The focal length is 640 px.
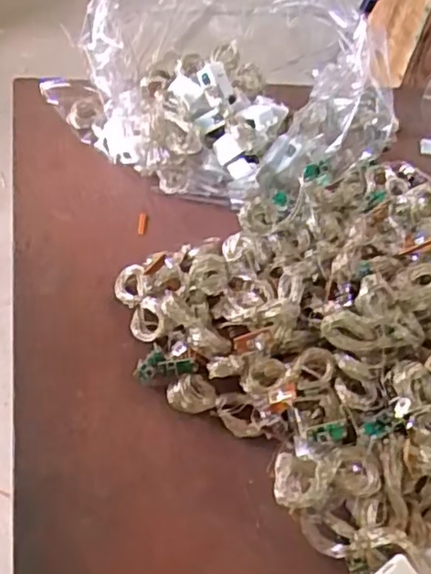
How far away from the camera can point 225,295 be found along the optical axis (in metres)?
0.409

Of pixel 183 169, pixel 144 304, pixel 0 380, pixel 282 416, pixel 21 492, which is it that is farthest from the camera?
pixel 0 380

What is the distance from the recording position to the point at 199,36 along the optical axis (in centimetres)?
50.7

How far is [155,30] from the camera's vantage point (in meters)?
0.516

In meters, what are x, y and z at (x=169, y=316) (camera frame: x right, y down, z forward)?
(-0.028, 0.017, 0.385)

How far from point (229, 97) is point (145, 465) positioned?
0.281m

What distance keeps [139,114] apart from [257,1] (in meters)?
0.131

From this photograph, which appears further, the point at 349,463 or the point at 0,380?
the point at 0,380

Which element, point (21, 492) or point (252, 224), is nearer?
point (21, 492)

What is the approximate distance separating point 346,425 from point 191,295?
0.137 m

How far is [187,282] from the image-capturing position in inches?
16.11

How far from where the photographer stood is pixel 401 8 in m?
1.234

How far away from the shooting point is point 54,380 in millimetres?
365

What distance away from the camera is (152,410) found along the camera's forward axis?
1.180ft

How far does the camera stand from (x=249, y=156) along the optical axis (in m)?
0.463

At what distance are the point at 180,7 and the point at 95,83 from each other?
3.60 inches

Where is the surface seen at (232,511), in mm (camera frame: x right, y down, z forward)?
(8, 114, 329)

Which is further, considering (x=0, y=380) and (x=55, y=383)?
(x=0, y=380)

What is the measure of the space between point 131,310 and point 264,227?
0.106m

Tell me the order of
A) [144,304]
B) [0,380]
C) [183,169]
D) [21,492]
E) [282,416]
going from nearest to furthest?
[21,492] → [282,416] → [144,304] → [183,169] → [0,380]

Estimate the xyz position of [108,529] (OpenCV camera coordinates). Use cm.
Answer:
(-5.2, 11.7, 30.9)

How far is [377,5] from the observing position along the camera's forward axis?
1220mm

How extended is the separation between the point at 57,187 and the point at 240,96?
155 mm
